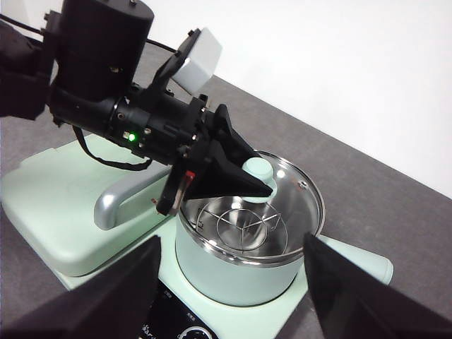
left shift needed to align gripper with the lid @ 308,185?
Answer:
No
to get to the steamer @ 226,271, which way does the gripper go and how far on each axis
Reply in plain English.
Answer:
Looks like 6 millimetres to the left, 126 millimetres down and 139 millimetres forward.
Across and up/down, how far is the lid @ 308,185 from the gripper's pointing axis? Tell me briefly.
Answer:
You'd move 87 millimetres to the right and 76 millimetres down.
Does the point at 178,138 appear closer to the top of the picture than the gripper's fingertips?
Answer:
Yes.
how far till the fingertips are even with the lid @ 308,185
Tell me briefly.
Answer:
Around 224 millimetres forward.
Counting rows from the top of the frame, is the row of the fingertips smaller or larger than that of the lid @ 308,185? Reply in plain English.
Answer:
The row number is larger for the fingertips.
